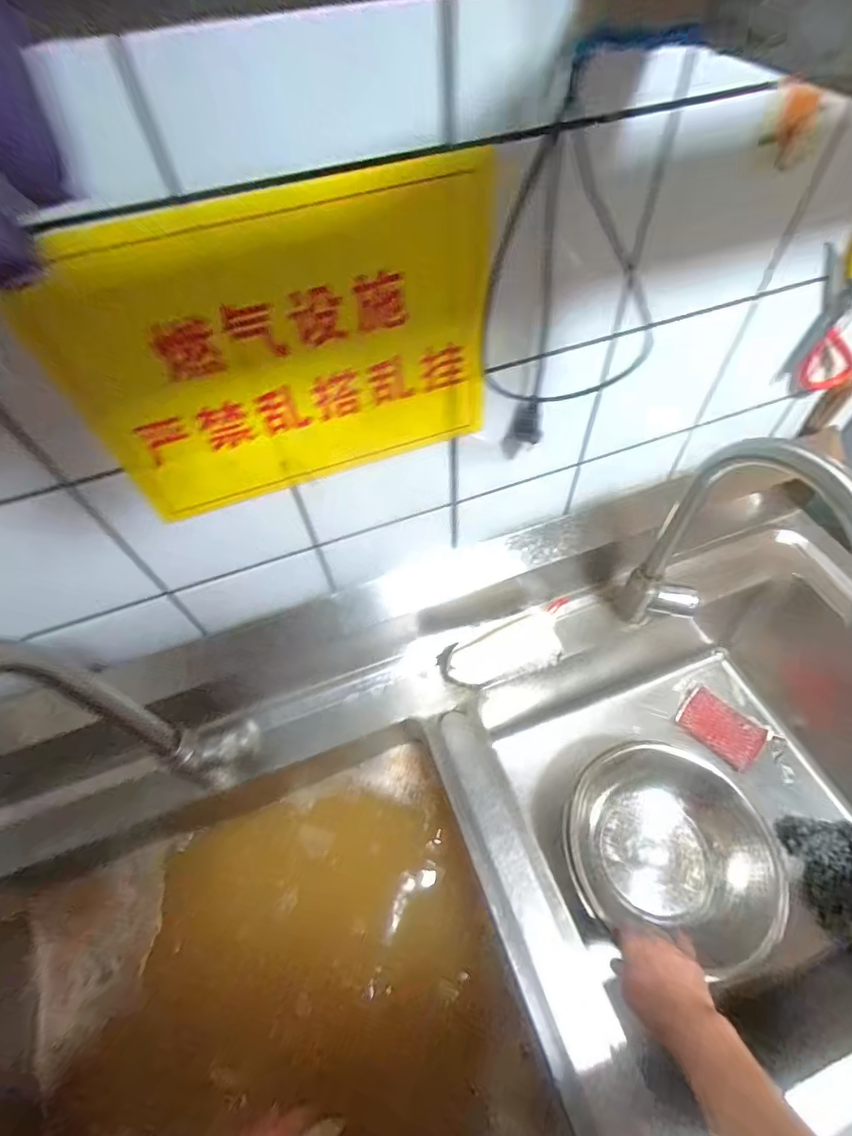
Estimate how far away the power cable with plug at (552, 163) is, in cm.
38.4
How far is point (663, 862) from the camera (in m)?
0.62
